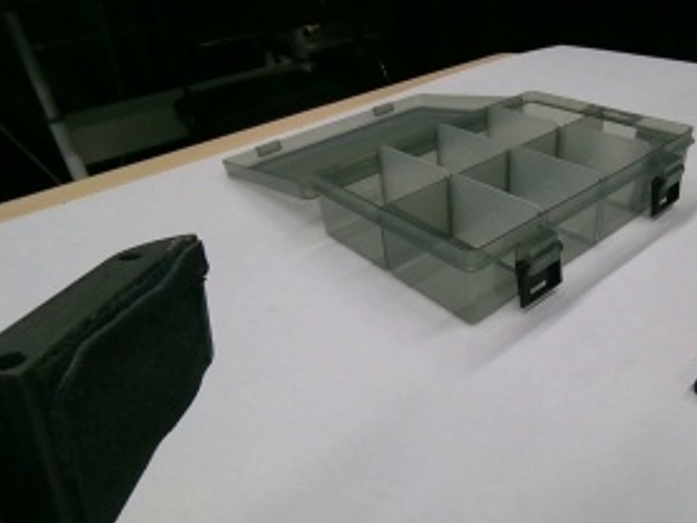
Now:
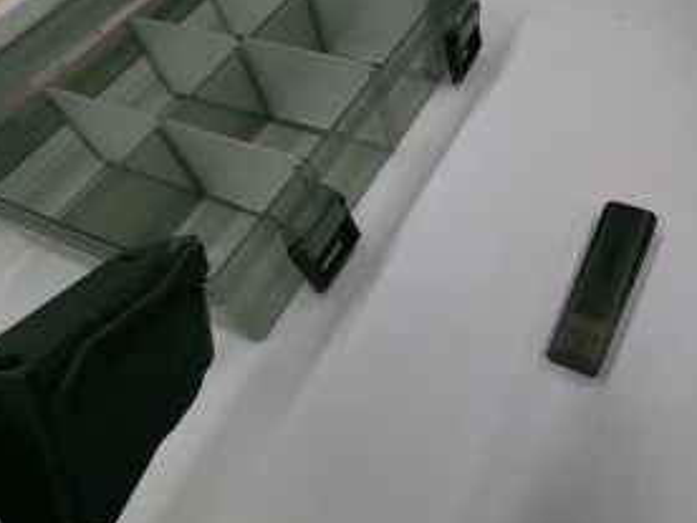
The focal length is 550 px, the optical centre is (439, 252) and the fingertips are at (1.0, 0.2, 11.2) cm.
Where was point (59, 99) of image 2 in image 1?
[384, 155]
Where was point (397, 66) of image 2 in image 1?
[618, 182]
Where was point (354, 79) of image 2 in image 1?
[586, 180]
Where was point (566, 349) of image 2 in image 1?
out of view
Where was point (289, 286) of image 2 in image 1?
[500, 299]
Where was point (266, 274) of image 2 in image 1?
[489, 285]
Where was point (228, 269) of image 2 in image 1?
[482, 252]
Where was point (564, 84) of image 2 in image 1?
out of view
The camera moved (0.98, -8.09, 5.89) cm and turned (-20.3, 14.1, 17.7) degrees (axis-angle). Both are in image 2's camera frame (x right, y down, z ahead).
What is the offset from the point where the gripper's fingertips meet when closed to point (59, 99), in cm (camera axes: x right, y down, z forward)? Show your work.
Match in image 1: (384, 155)
Lens distortion: small
With the camera's turn undone = (384, 155) rotated by (20.3, -14.1, -17.7) degrees = (156, -31)
Parallax in y = -31 - 99 = -130 px
Pixels from centre = -31 - 252 = -283 px
Depth = (focal length * move down - pixels from centre * move ahead) / parallax = (550 * (-8.09) - (-283) * 5.89) / (-130) = (-4449.5 - (-1666.87)) / (-130) = -2782.63 / (-130) = 21.4 cm
Right of the camera: about -15.0 cm
Down from the camera: about -6.0 cm
From the fingertips = (right, down, depth) - fingertips = (-15.0, -6.0, 21.4) - (1.0, 0.2, 11.2) = (-16.0, -6.2, 10.2) cm
Would the fingertips close on that exact spot? no
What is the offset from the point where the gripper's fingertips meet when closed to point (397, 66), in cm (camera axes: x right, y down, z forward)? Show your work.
Match in image 1: (618, 182)
Lens distortion: small
With the camera's turn undone = (618, 182) rotated by (20.3, -14.1, -17.7) degrees = (427, -61)
Parallax in y = -61 - 66 = -127 px
Pixels from centre = -61 - 252 = -313 px
Depth = (focal length * move down - pixels from centre * move ahead) / parallax = (550 * (-8.09) - (-313) * 5.89) / (-127) = (-4449.5 - (-1843.57)) / (-127) = -2605.93 / (-127) = 20.5 cm
Right of the camera = (x - centre x) * depth / focal length = (397 - 439) * 20.5 / 550 = -1.6 cm
Down from the camera = (y - centre y) * depth / focal length = (66 - 252) * 20.5 / 550 = -6.9 cm
From the fingertips = (right, down, depth) - fingertips = (-1.6, -6.9, 20.5) - (1.0, 0.2, 11.2) = (-2.6, -7.1, 9.3) cm
Would the fingertips close on that exact spot? no
